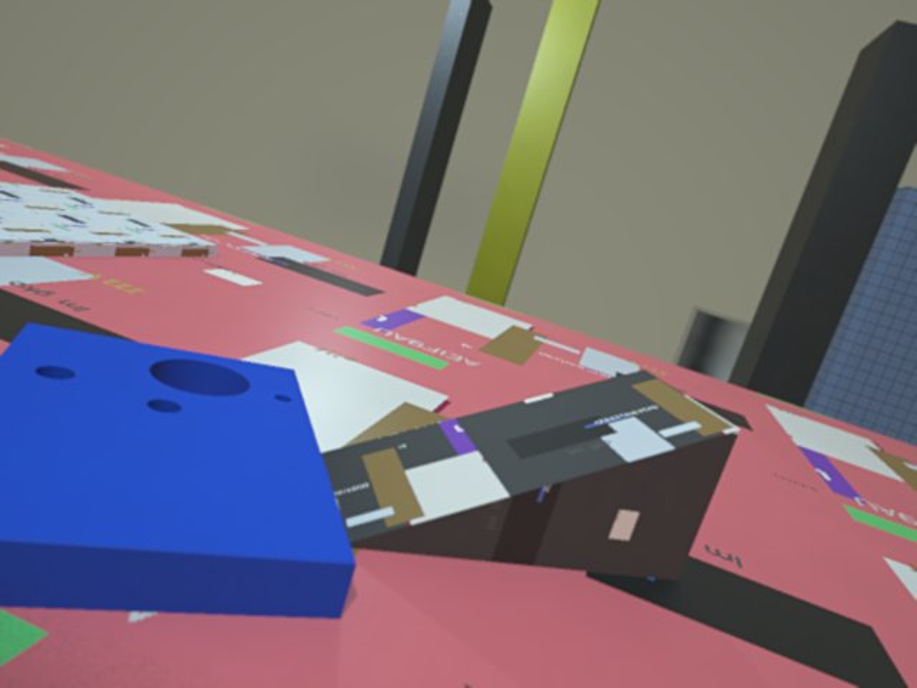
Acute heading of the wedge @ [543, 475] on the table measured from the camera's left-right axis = 17°
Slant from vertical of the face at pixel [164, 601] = 0°
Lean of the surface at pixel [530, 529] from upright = 0°
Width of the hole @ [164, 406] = 1 centimetre
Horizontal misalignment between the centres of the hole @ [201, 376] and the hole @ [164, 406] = 4 centimetres
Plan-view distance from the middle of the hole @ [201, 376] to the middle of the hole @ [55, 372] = 5 centimetres
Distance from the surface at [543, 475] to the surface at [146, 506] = 12 centimetres
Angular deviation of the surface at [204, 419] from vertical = 90°
